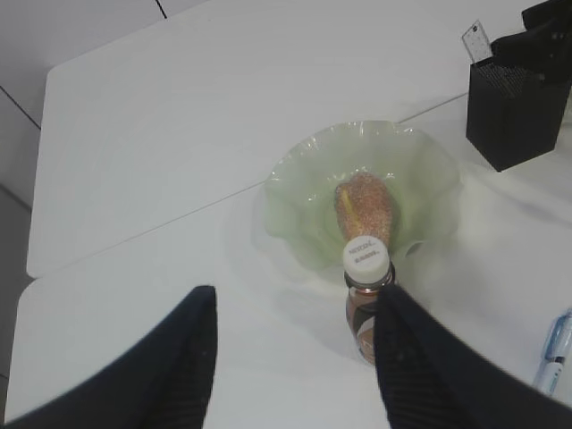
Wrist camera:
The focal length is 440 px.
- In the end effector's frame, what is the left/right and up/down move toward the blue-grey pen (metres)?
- Right: 0.225 m, down: 0.187 m.
